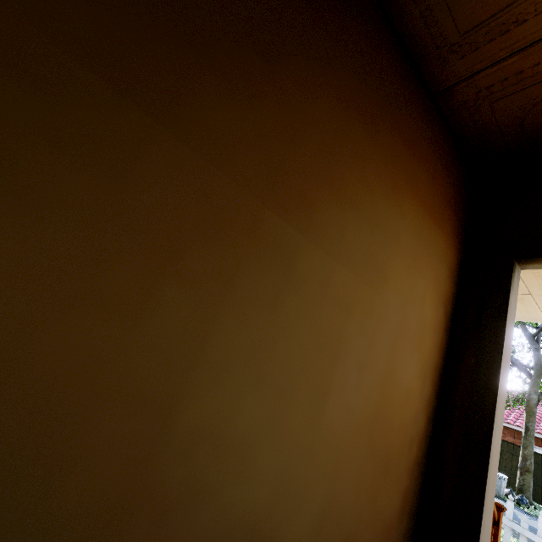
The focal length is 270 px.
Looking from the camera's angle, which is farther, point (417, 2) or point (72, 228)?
point (417, 2)

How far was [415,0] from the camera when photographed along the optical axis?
1325 millimetres

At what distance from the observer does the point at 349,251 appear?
1189 millimetres

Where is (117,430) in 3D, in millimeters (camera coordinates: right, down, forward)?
(-377, 392, 666)

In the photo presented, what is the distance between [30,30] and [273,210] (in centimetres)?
72

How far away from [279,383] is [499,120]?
2.04 meters

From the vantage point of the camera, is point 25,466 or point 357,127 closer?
point 25,466

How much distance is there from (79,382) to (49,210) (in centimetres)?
39

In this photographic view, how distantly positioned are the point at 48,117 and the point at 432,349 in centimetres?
194

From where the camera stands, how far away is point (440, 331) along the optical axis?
5.49 feet

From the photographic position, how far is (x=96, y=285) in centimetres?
65

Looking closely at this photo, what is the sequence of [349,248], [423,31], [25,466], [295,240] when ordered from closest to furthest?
1. [25,466]
2. [295,240]
3. [349,248]
4. [423,31]

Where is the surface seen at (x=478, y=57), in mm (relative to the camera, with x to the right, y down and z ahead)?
(1098, -1130, 1432)

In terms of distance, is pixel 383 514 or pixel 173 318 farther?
pixel 383 514

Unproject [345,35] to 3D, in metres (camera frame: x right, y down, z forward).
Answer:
(0.33, -1.05, 1.21)

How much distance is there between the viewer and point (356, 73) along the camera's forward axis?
1.25m

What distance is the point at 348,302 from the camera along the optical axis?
3.86ft

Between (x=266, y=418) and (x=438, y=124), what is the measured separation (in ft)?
6.44

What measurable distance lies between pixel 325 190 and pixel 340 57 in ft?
2.03

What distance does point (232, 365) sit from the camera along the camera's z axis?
2.79 ft

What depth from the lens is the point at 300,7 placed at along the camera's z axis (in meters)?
1.05

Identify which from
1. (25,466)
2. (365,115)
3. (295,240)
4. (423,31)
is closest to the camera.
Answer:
(25,466)

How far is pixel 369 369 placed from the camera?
1.25m
